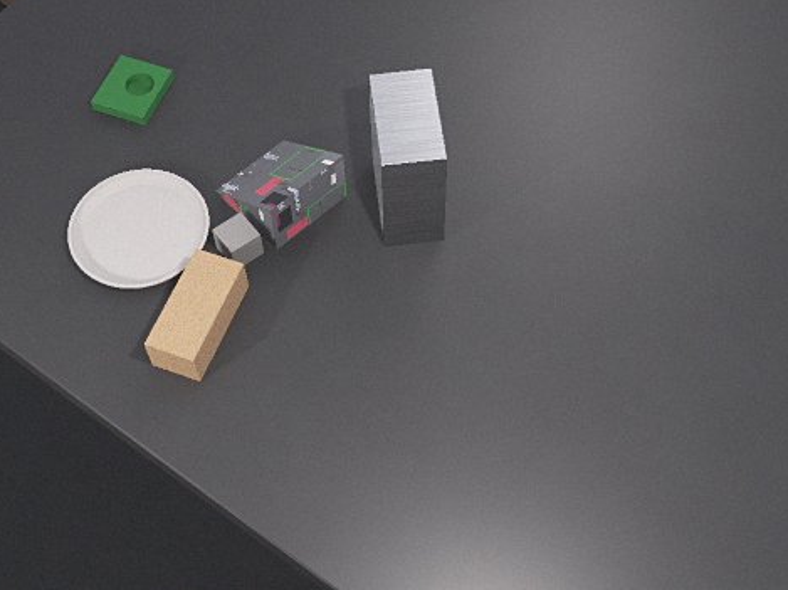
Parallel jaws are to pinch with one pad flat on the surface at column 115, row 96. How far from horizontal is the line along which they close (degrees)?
90

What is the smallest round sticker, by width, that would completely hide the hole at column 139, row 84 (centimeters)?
3

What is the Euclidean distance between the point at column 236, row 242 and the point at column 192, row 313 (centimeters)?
9

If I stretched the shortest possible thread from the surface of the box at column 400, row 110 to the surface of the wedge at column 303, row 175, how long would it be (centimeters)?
3

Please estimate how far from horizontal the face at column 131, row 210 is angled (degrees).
0

